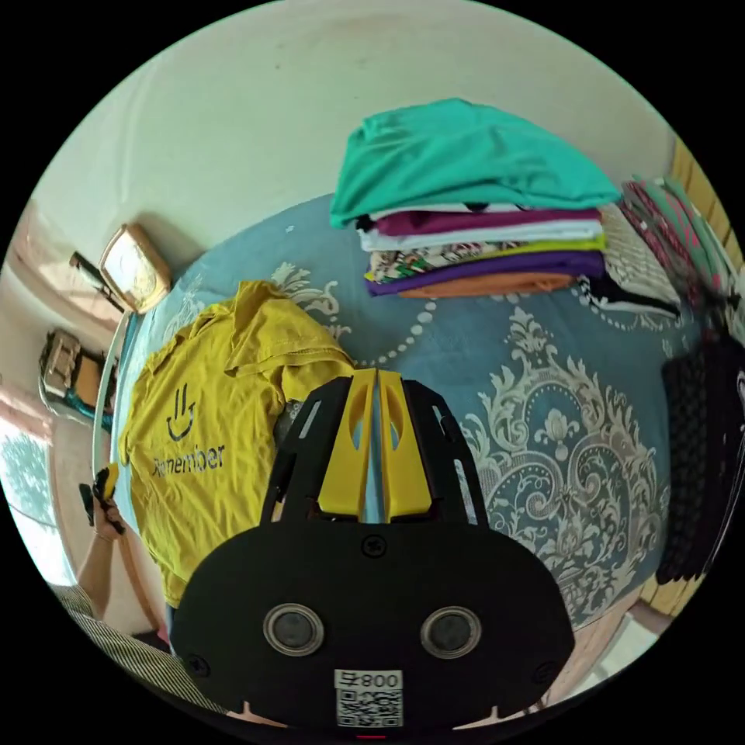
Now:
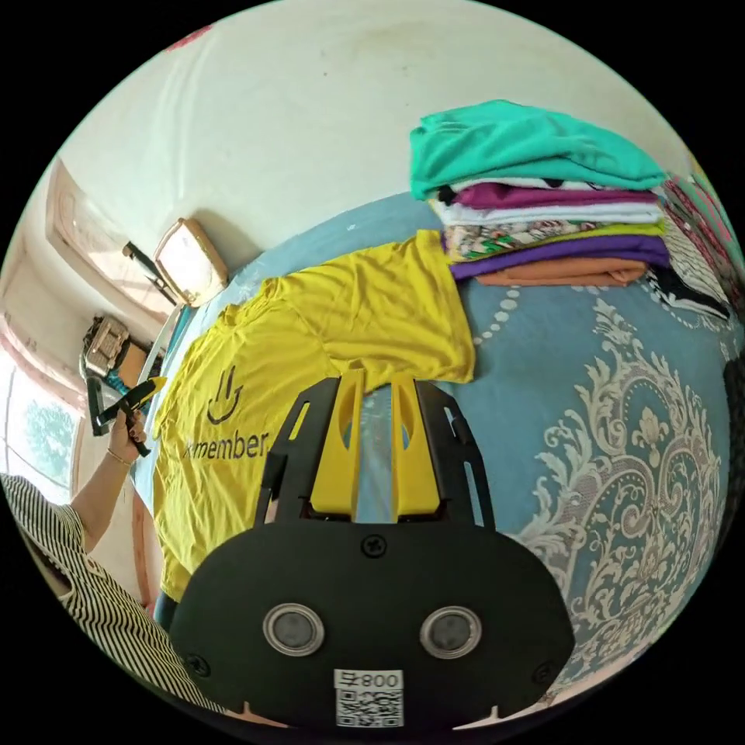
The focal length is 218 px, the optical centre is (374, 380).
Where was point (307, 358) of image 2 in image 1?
[249, 375]
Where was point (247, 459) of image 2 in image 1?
[210, 470]
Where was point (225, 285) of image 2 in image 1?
[169, 290]
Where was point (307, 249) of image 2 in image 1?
[246, 253]
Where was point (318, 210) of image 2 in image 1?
[257, 209]
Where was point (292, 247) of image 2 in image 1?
[232, 249]
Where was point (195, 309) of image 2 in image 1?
[142, 315]
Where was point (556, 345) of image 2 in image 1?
[467, 358]
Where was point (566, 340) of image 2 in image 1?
[477, 353]
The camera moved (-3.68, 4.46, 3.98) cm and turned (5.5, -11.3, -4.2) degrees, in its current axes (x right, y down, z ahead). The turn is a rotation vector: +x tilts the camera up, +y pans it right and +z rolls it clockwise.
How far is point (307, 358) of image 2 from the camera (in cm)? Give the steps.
Match in image 1: (249, 375)
Lens distortion: too large to triangulate
Depth ~ 32.6 cm
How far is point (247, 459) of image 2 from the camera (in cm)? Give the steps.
Match in image 1: (210, 470)
Lens distortion: too large to triangulate
Depth ~ 29.4 cm
